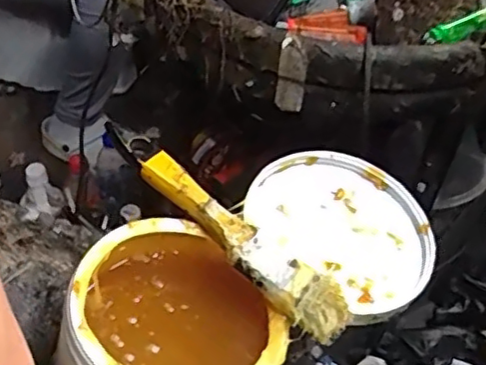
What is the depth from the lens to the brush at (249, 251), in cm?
32.8
